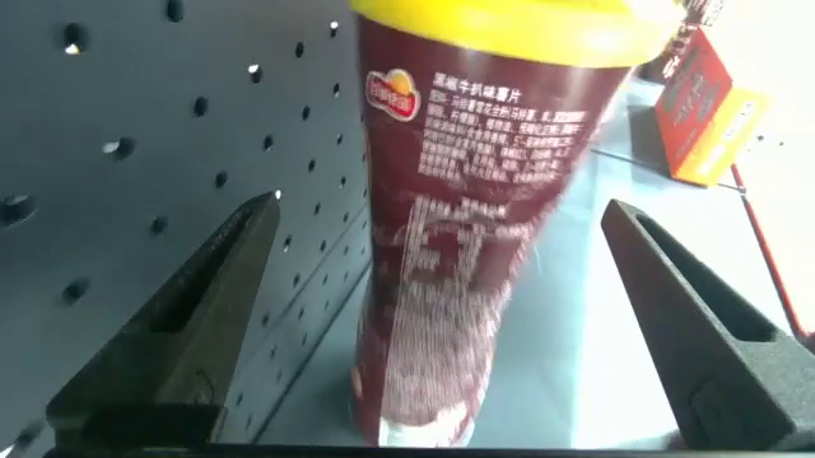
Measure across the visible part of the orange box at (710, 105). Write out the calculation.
True size ≈ 13.8 cm
Edge pixels: (673, 175), (740, 52)
Size in the image = √((740 - 673)² + (175 - 52)²) = 140 px
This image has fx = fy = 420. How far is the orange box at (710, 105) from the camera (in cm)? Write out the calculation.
Distance from the camera = focal length · true size / size in the image = 420 · 13.8 / 140 = 41.4 cm
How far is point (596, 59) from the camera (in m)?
0.076
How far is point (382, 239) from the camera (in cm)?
11.6
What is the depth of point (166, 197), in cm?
10.7
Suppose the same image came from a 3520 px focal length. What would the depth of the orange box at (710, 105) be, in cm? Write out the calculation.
Distance from the camera = focal length · true size / size in the image = 3520 · 13.8 / 140 = 347.0 cm
